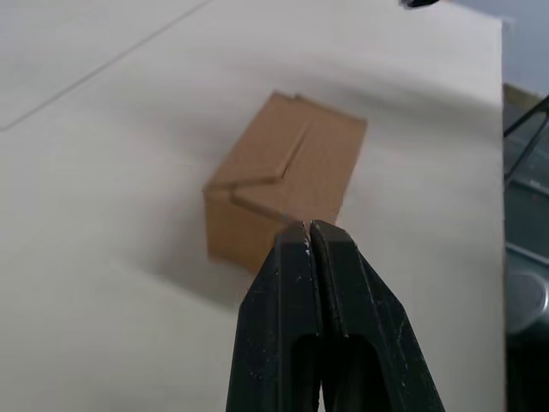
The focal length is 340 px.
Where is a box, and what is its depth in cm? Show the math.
Pixel: (285, 175)
Edge pixels: (222, 164), (339, 208)
Apparent size = √((339 - 222)² + (208 - 164)²) = 125 px
Real size ≈ 6.8 cm
Depth = focal length · real size / apparent size = 340 · 6.8 / 125 = 18.5 cm
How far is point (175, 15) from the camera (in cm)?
42.9
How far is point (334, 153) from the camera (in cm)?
21.1
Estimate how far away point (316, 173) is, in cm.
19.4
